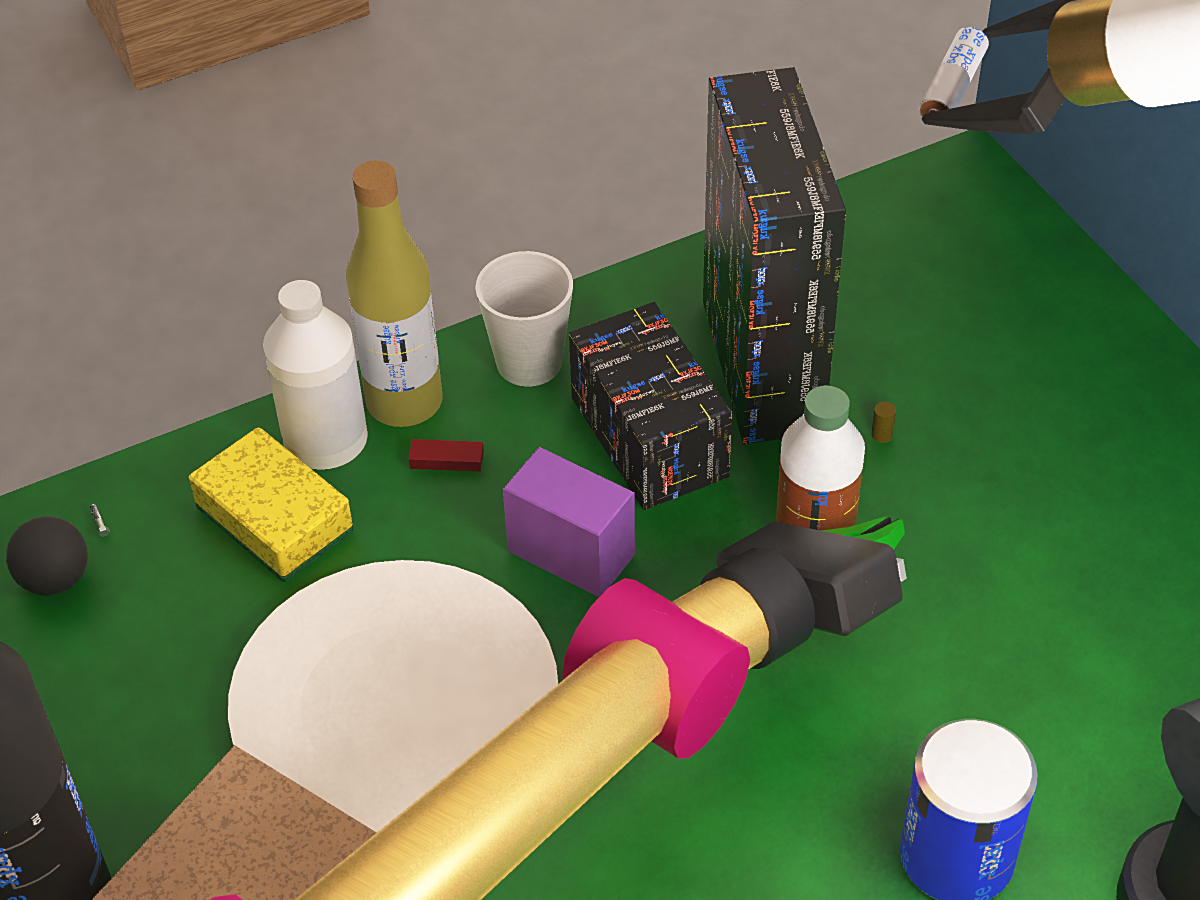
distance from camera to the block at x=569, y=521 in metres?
1.45 m
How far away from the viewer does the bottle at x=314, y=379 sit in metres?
1.50 m
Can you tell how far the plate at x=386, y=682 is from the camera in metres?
1.45 m
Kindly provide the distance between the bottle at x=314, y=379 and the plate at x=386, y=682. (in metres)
0.23 m
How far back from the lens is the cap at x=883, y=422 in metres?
1.57 m
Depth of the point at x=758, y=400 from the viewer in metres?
1.55 m
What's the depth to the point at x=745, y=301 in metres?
1.49 m
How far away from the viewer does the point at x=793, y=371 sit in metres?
1.53 m
